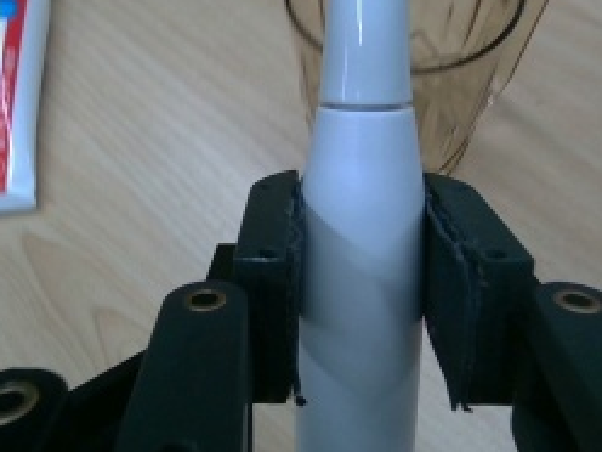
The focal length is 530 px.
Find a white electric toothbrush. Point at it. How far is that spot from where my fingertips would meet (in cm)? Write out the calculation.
Where the fingertips would meet: pixel (353, 212), depth ≈ 11.2 cm
White electric toothbrush: pixel (365, 176), depth ≈ 8.7 cm
Ahead = object depth − fingertip depth = 8.7 − 11.2 = -2.5 cm
Right of the fingertips ≈ 0.0 cm
Down from the fingertips ≈ -0.7 cm
Straight-line distance = √(ahead² + right² + down²) = √((-2.5)² + 0.0² + (-0.7)²) = 2.6 cm
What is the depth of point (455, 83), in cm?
15.8
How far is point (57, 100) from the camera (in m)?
0.285
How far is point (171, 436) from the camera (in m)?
0.049
